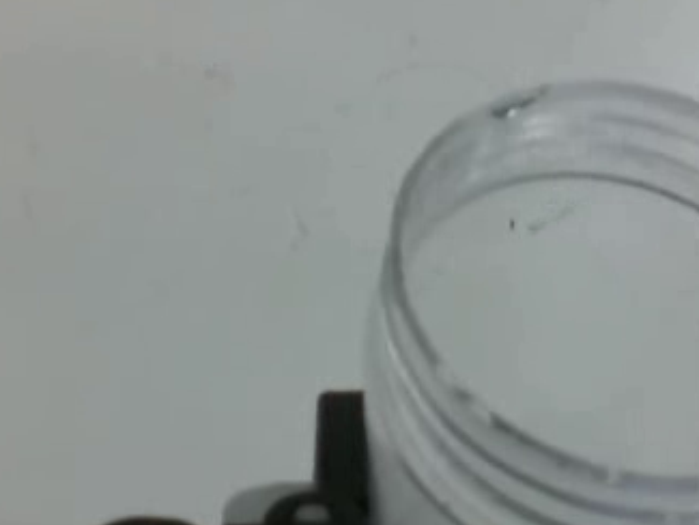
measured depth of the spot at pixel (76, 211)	41.0 cm.
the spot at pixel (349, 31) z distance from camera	48.1 cm.
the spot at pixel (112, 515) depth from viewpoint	34.0 cm.
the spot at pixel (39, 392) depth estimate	36.4 cm.
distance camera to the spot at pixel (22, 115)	43.8 cm.
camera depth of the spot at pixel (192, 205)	41.6 cm.
